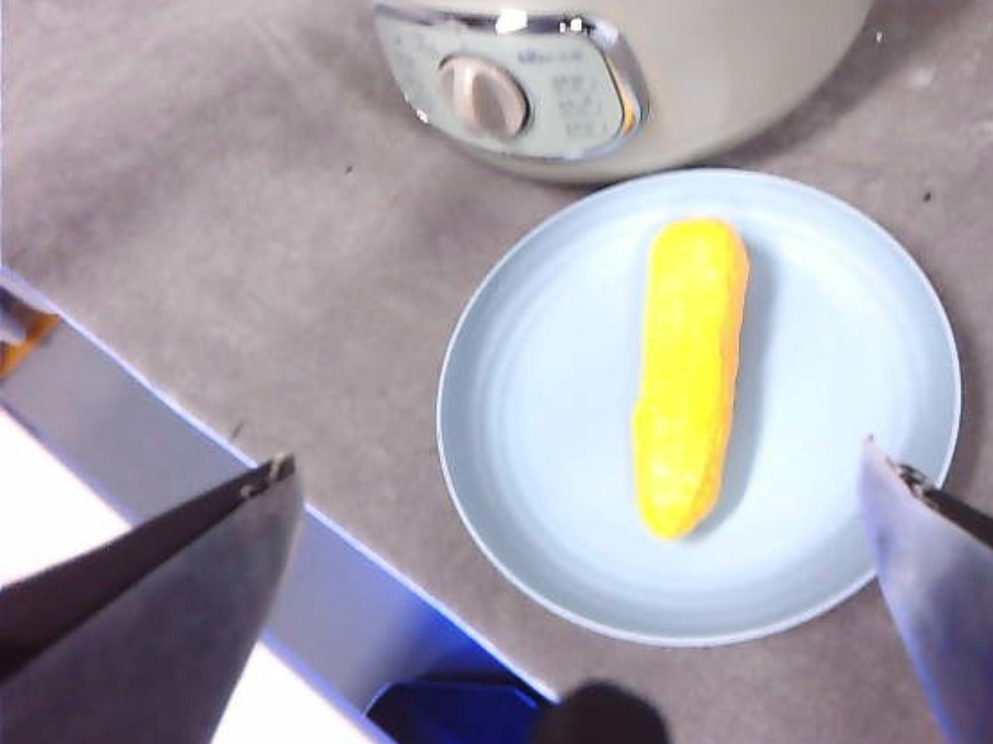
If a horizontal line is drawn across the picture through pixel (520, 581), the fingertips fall above it.
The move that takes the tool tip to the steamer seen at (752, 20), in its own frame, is 65 millimetres to the right, 68 millimetres up and 219 millimetres forward.
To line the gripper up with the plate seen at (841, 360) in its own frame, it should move 102 millimetres to the right and 58 millimetres down.
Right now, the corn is 172 millimetres from the gripper tips.
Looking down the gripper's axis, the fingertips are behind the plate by 177 millimetres.
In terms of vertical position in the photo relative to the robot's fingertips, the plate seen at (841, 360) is further up.
